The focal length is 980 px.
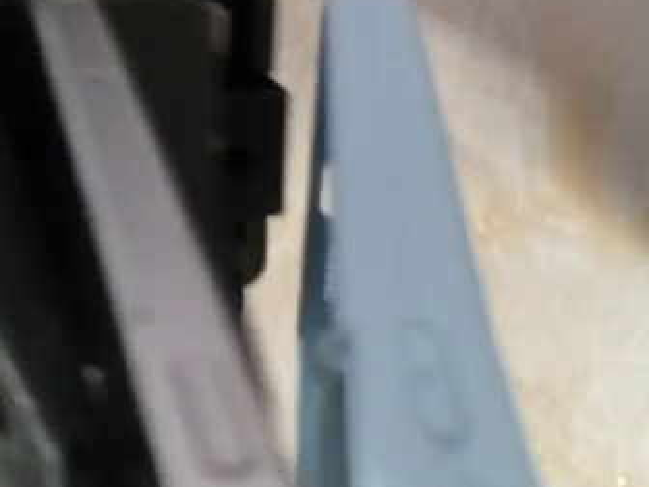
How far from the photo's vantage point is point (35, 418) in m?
0.096

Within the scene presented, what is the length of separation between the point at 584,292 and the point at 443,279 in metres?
0.135

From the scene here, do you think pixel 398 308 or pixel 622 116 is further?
pixel 622 116

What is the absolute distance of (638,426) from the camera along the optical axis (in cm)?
18.8

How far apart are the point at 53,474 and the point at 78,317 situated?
0.057 feet

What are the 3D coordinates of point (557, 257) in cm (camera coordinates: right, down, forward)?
(5.1, 0.3, 21.5)

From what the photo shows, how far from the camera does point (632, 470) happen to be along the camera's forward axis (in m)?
0.188

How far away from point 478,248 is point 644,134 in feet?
0.193

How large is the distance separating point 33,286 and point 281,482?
5.0 centimetres

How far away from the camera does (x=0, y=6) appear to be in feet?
0.461

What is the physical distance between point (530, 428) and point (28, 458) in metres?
0.141

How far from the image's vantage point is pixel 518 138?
230mm

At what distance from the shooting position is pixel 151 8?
0.139 metres

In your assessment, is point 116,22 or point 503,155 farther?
point 503,155

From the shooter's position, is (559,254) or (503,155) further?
(503,155)

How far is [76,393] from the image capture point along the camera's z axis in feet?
0.319

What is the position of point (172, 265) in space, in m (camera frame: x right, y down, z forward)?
(-0.013, 0.002, 0.081)

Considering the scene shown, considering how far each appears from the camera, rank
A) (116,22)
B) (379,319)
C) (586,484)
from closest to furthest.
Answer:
(379,319), (116,22), (586,484)

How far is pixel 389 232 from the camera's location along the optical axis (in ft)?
0.275

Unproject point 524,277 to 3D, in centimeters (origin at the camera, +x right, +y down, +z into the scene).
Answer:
(4.6, 0.8, 22.4)

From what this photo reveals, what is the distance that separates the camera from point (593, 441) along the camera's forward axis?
198mm

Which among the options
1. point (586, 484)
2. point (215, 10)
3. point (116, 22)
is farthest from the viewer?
point (586, 484)

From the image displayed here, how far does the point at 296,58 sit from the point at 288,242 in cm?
6.6
